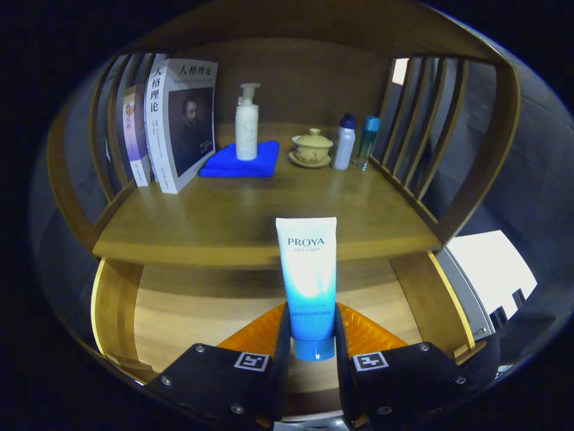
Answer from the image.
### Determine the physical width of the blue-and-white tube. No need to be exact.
3 cm

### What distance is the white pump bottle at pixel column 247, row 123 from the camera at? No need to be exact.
29 cm

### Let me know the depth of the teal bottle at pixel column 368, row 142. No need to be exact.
37 cm

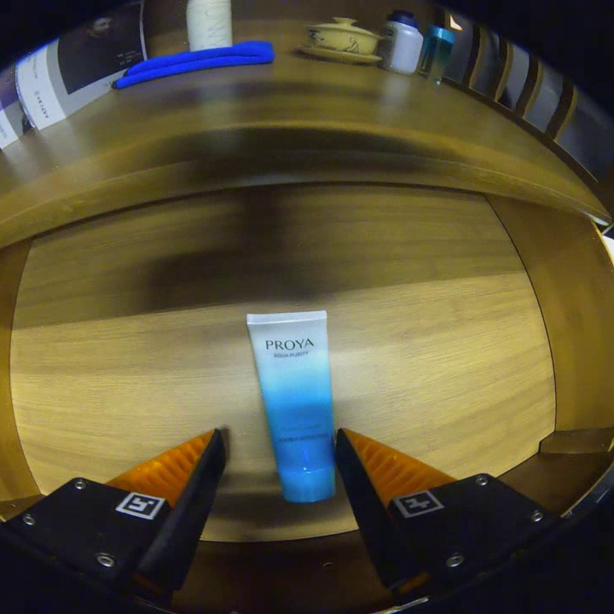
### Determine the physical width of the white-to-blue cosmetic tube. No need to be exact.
4 cm

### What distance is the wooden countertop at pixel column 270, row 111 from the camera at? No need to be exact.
8 cm

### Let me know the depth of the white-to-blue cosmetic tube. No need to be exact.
14 cm

